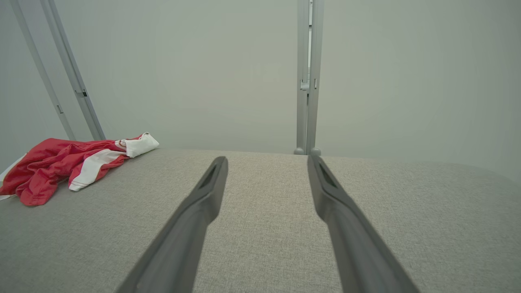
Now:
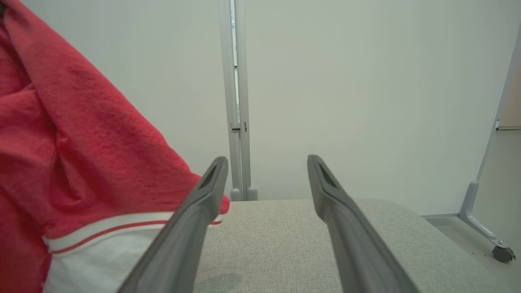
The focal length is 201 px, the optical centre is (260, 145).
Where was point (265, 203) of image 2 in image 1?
[339, 158]
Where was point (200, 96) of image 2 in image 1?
[270, 52]
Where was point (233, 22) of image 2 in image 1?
out of view
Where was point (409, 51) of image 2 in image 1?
out of view
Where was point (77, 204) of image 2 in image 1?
moved
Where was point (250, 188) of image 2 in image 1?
[313, 148]
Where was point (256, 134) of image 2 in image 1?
[325, 93]
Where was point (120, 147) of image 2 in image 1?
moved
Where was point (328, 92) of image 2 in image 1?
[417, 44]
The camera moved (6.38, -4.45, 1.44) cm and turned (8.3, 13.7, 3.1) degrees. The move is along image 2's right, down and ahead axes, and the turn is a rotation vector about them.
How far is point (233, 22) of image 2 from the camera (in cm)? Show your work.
Match in image 1: out of view, so can't triangulate
Depth by eye: about 64.2 cm
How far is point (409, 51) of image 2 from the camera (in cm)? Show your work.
Match in image 1: out of view, so can't triangulate
Depth by eye: about 68.1 cm
